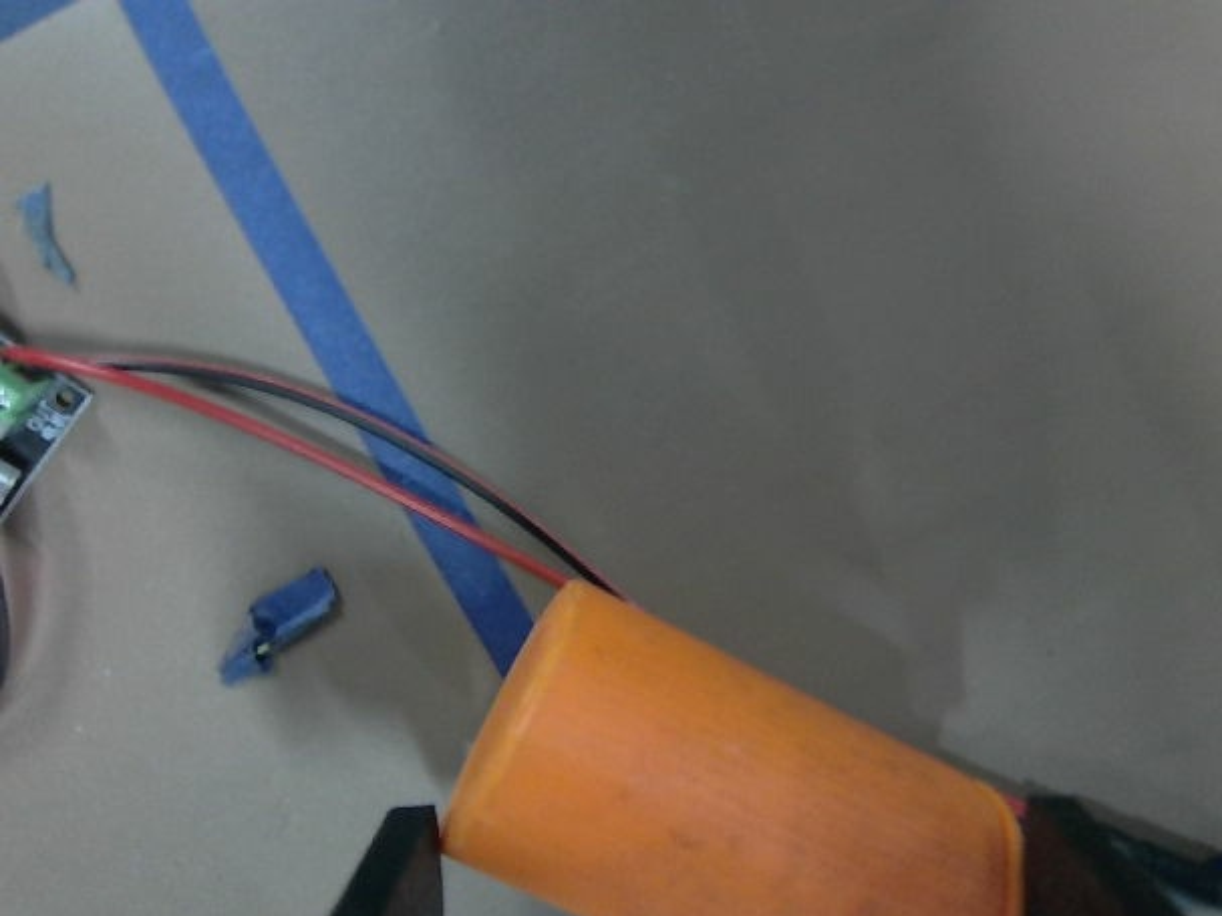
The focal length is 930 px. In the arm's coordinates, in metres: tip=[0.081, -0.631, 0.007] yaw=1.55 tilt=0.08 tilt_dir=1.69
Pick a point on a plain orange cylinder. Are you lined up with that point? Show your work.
Plain orange cylinder: pixel (651, 784)
Going straight down, the gripper lands at: (722, 821)
Error right in the picture ≈ -0.014 m
Error up in the picture ≈ 0.024 m
Picture right, in the arm's axes = (cos(yaw), sin(yaw)) = (cos(1.55), sin(1.55)) = (0.021, 1.000)
Picture up, in the arm's axes = (-sin(yaw), cos(yaw)) = (-1.000, 0.021)
Move = error right × picture right + error up × picture up = -0.014 × (0.021, 1.000) + 0.024 × (-1.000, 0.021) = (-0.024, -0.013) m
New position = tip + move = (0.081, -0.631) + (-0.024, -0.013) = (0.057, -0.644) m
Distance to move = √((-0.024)² + (-0.013)²) = 0.027 m
Lined up (within 0.02 m)? 0.027 ≥ 0.02, so no
